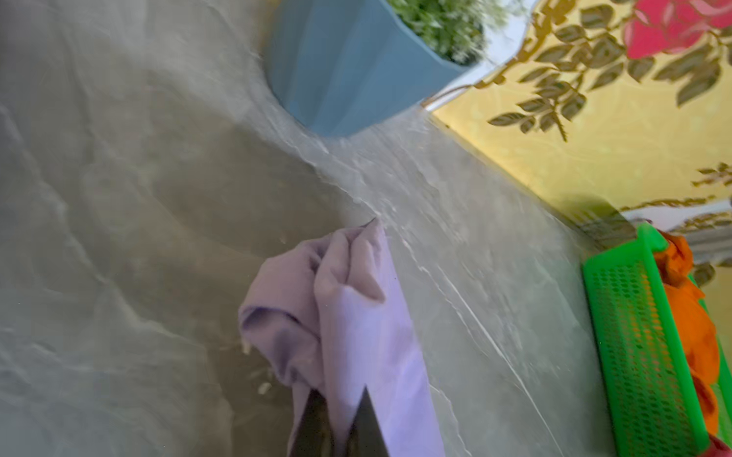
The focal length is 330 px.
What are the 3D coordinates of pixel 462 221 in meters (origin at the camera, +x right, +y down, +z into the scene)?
(0.110, -0.008, 0.395)

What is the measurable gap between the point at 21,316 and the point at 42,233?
36mm

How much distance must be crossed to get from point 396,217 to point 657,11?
303 mm

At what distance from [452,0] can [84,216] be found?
23.5 cm

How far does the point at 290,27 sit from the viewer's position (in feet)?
0.68

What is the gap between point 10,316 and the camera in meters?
0.13

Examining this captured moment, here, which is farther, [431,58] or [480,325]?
[480,325]

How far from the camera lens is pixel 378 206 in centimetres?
30.5

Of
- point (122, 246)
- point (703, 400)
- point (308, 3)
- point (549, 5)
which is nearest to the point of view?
point (122, 246)

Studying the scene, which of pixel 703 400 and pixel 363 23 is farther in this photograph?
pixel 703 400

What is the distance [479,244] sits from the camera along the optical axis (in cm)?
40.6

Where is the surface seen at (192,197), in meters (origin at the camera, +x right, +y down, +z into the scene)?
(-0.109, -0.018, 0.194)

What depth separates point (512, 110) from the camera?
0.44m

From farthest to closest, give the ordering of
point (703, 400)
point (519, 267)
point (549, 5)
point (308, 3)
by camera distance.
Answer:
point (703, 400)
point (519, 267)
point (549, 5)
point (308, 3)

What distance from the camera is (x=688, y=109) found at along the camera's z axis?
16.95 inches

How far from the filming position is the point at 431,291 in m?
0.32

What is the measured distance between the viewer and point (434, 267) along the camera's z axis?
1.106 ft

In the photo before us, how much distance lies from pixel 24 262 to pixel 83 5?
14.8 centimetres

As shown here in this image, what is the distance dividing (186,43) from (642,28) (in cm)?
41.9

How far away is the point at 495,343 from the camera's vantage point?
370 mm

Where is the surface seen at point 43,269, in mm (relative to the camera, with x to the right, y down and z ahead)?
(-152, 18, 140)

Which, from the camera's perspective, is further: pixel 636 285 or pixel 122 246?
pixel 636 285

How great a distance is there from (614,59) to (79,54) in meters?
0.48
